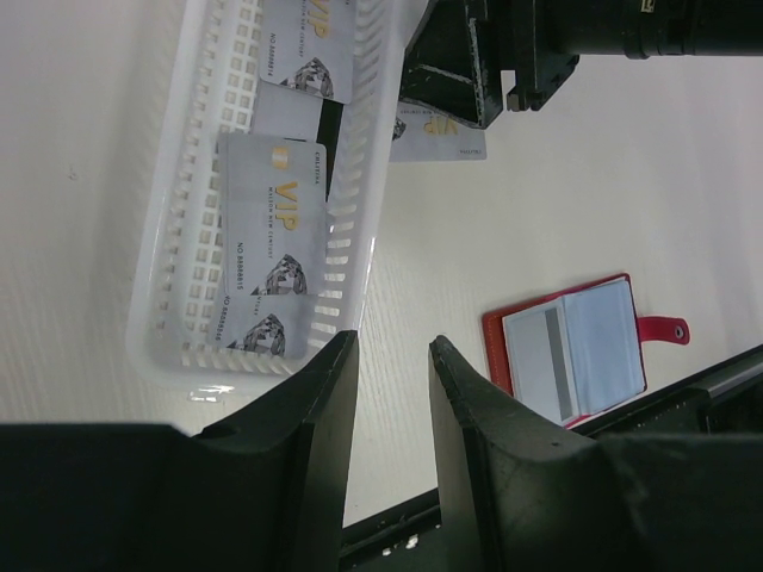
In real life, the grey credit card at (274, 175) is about 8.6 centimetres long.
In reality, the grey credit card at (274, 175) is 5.5 centimetres wide.
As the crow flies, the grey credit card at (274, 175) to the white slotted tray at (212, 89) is 5.4 centimetres.
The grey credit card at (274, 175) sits 25.3 centimetres from the camera.
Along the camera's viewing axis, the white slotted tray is 24.4 centimetres out.
